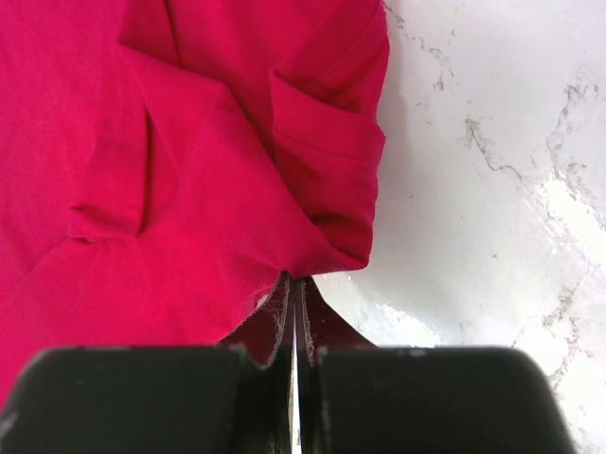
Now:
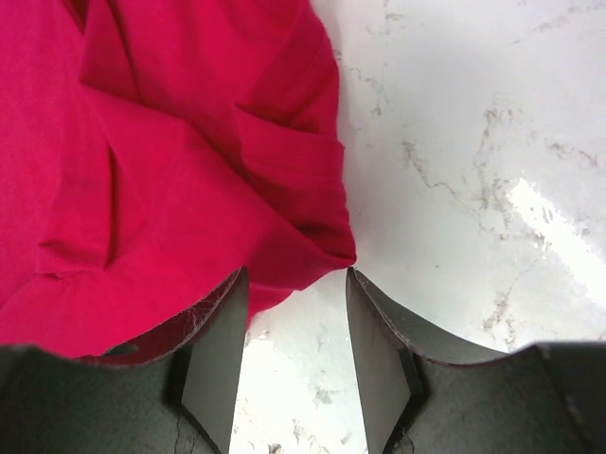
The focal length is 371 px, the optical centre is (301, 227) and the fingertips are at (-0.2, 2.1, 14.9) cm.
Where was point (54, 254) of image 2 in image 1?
[86, 219]
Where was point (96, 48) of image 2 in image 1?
[137, 8]
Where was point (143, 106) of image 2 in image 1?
[182, 69]
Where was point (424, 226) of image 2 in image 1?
[483, 212]
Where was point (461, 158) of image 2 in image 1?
[532, 139]
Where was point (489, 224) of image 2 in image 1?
[558, 213]
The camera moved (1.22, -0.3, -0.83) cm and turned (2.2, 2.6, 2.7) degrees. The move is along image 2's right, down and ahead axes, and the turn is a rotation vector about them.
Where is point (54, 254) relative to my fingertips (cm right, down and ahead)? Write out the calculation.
Match in image 1: (86, 219)
Lens distortion: small, but the shift is too small to rely on once the turn is undone
Depth by eye: about 21.8 cm
Right of the camera: about -14.7 cm
Down from the camera: about 1.6 cm
Offset = (right, down, depth) - fingertips = (-14.7, 1.6, 21.8) - (-0.2, 2.1, 14.9) = (-14.5, -0.5, 6.9) cm
If I closed now, would that point be between the fingertips? no
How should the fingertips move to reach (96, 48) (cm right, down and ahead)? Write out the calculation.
Match in image 1: (137, 8)
Lens distortion: small, but the shift is too small to rely on once the turn is undone
Depth by eye: about 18.0 cm
Right of the camera: about -10.1 cm
Down from the camera: about -8.8 cm
Offset = (right, down, depth) - fingertips = (-10.1, -8.8, 18.0) - (-0.2, 2.1, 14.9) = (-9.9, -10.9, 3.1) cm
If I closed now, would that point be between the fingertips? no
